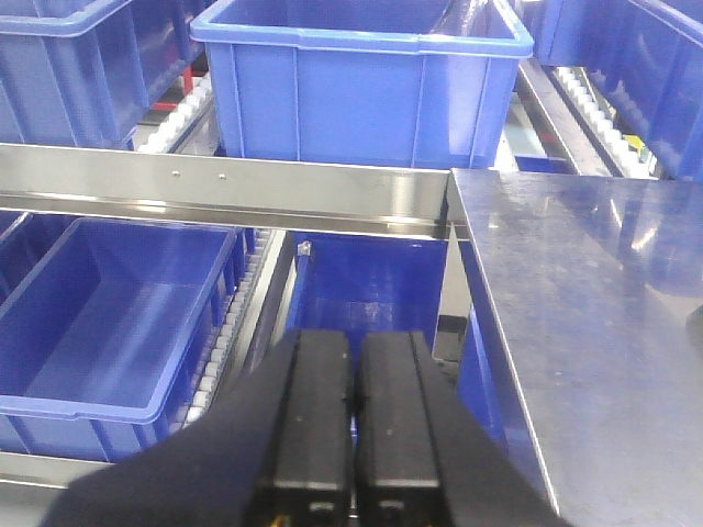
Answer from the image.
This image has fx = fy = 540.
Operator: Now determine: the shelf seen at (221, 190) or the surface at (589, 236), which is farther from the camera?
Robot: shelf seen at (221, 190)
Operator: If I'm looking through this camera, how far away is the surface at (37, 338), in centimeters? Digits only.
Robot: 101.5
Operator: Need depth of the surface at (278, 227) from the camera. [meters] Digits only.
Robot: 0.679
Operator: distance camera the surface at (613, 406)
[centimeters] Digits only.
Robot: 29.9
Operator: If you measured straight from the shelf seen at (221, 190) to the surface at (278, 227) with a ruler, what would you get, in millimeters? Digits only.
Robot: 84
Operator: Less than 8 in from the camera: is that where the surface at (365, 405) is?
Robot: Yes
